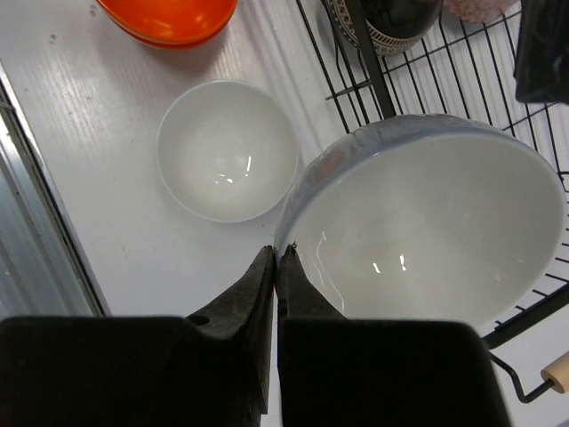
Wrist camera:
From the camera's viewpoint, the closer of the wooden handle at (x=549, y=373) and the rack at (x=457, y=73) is the wooden handle.
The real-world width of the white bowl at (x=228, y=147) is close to 5 inches.
